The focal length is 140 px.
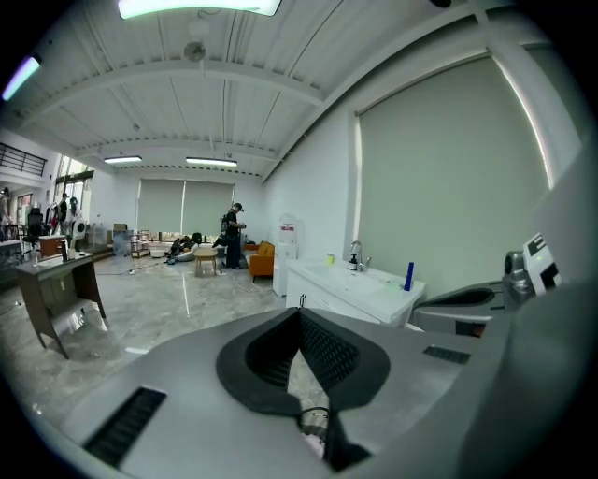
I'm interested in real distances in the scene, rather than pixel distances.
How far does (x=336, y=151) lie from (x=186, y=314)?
8.785ft

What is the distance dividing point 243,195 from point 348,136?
13.948 feet

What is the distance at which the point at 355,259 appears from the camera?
115.7 cm

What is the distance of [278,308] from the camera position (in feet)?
6.025

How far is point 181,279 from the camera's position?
2302 mm

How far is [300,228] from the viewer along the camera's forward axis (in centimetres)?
229.0

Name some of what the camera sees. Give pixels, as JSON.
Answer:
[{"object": "basket", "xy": [314, 424]}]

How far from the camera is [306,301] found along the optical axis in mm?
1043

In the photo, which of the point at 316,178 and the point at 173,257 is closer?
the point at 316,178

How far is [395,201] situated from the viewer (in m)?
1.050

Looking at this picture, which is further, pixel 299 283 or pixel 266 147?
pixel 266 147

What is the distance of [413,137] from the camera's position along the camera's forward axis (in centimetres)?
82.4

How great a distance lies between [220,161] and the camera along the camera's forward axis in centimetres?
280.7

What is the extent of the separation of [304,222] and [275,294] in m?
1.282

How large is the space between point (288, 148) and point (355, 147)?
1.758m

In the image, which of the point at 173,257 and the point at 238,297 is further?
the point at 173,257

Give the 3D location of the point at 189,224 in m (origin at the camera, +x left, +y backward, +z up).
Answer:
(3.684, -4.129, 0.496)

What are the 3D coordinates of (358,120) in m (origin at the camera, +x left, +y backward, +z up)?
(-0.731, -1.328, 1.437)
